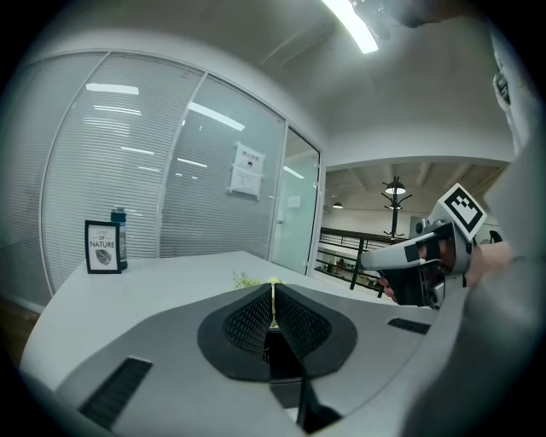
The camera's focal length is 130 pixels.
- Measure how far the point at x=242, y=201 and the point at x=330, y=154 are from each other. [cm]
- 196.9 cm
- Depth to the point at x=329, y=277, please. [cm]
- 234.0 cm
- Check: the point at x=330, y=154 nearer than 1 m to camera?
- no
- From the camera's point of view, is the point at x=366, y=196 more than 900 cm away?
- no
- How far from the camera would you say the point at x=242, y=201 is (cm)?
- 121.2 cm
